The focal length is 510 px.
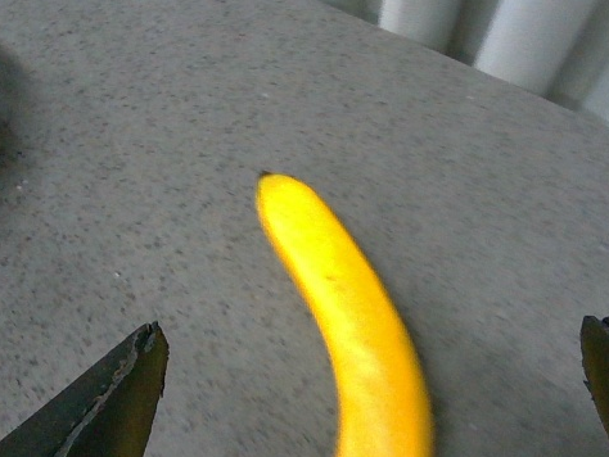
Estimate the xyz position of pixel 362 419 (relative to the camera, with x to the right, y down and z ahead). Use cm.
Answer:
(2.1, 6.9, 18.6)

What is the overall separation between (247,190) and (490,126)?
152 mm

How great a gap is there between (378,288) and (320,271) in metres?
0.025

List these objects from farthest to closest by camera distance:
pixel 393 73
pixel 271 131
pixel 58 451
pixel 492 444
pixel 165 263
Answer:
1. pixel 393 73
2. pixel 271 131
3. pixel 165 263
4. pixel 492 444
5. pixel 58 451

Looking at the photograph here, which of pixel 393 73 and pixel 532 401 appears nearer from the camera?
pixel 532 401

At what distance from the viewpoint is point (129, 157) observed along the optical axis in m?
0.290

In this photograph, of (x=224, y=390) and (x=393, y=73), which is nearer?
(x=224, y=390)

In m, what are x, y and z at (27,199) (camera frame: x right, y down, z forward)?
(-0.148, -0.015, 0.275)

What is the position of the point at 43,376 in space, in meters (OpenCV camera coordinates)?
(-0.115, 0.065, 0.227)

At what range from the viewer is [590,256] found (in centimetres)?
26.0

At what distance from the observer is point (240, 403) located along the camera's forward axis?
0.221 meters

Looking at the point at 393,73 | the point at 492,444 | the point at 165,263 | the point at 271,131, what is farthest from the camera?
the point at 393,73

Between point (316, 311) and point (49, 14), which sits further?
point (49, 14)

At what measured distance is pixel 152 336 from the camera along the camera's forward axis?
3.86 inches

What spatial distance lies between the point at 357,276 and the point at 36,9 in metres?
0.308

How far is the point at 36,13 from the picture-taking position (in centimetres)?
35.6

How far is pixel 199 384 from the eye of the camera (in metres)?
0.225

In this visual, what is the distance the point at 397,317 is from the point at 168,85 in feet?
0.685

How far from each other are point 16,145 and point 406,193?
22.4 centimetres

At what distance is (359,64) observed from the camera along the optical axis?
0.333 m

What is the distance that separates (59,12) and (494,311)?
343 millimetres

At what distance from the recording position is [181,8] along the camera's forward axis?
1.180 ft

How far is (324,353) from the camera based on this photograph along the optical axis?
23.3cm
